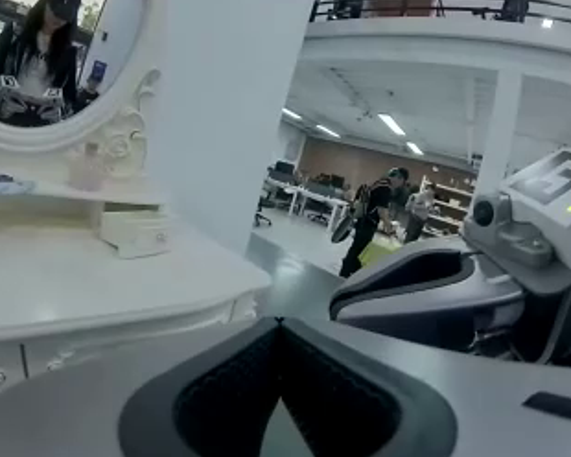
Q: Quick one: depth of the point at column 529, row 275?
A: 0.129 m
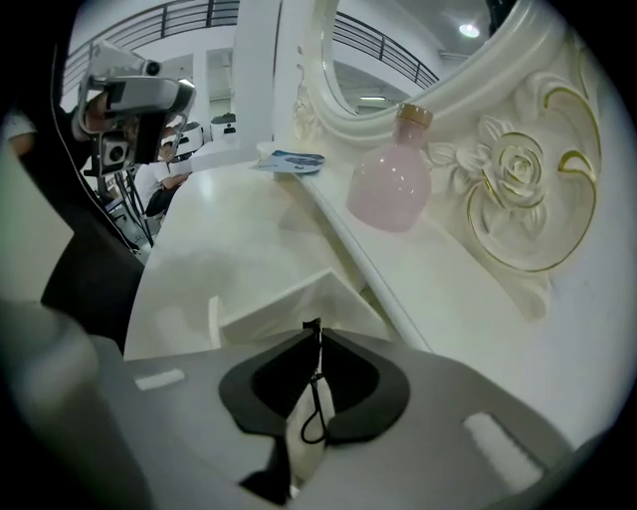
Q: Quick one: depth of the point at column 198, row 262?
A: 0.194 m
